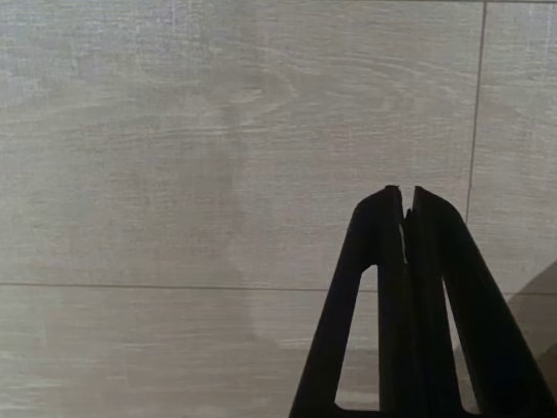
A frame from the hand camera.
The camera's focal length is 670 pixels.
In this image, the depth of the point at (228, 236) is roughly 47 centimeters.
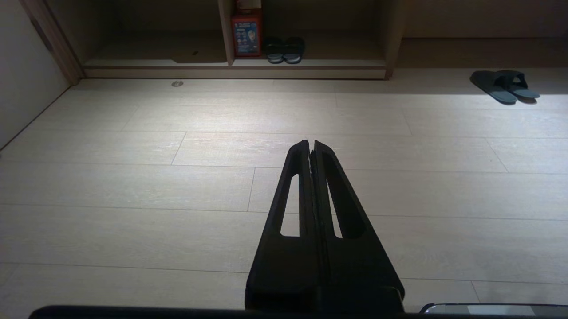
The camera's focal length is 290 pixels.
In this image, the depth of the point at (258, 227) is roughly 88 centimeters.
